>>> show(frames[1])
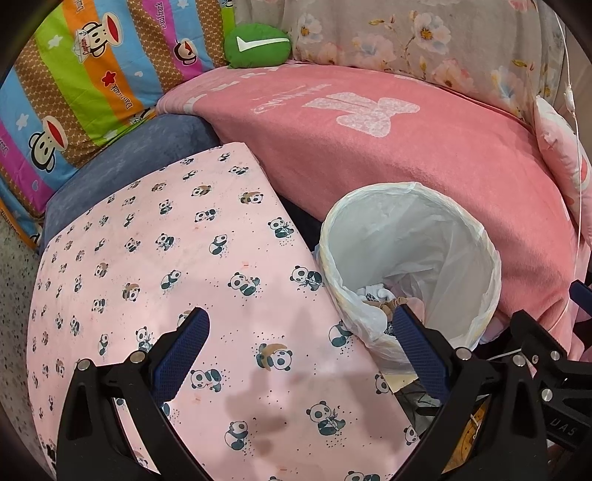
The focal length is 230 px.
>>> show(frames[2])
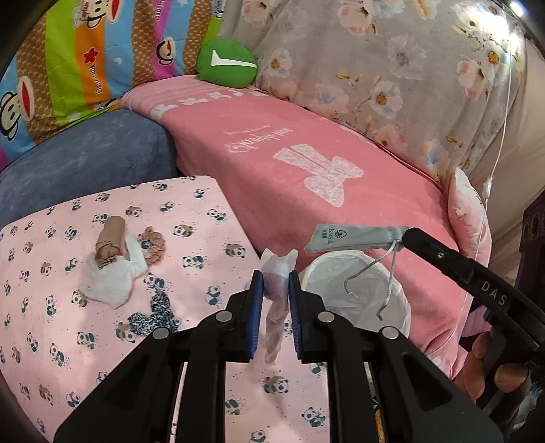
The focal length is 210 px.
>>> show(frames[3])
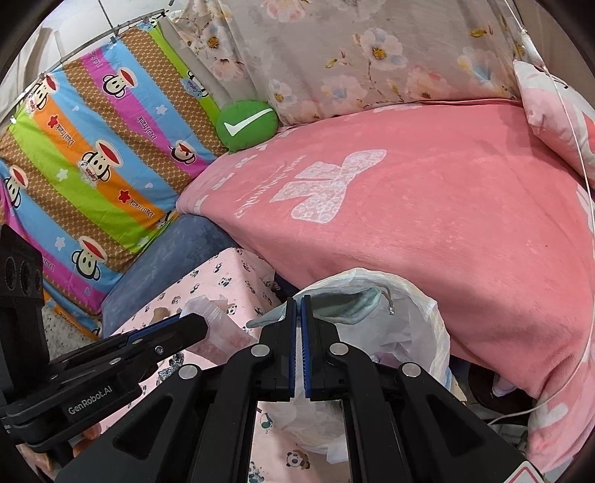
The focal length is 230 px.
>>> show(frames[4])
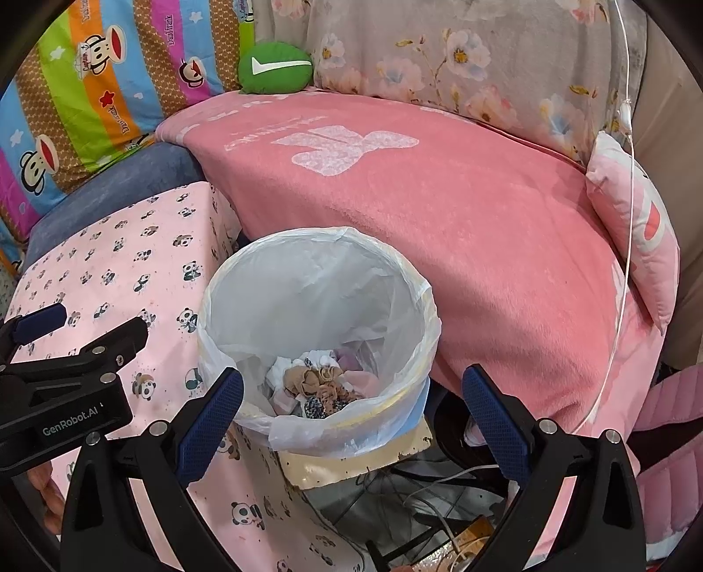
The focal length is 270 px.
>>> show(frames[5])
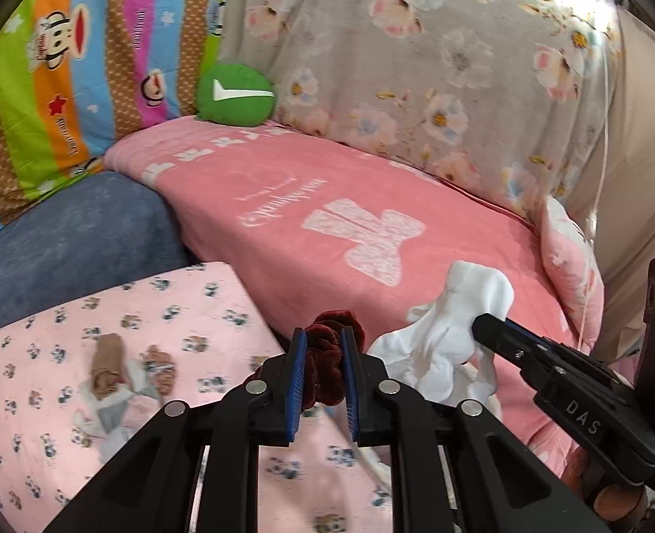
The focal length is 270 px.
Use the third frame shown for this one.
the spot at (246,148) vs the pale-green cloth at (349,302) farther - The spot at (246,148)
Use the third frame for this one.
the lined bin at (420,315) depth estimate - 258 millimeters
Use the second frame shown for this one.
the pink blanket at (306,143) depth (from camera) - 637 millimeters
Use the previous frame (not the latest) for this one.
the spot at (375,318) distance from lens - 397 millimeters
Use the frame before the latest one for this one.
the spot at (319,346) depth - 471 millimeters
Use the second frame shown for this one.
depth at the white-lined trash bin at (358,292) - 459 millimeters
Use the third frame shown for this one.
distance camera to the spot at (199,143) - 1081 millimeters
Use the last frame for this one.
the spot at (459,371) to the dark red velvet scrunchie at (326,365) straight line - 93 millimeters
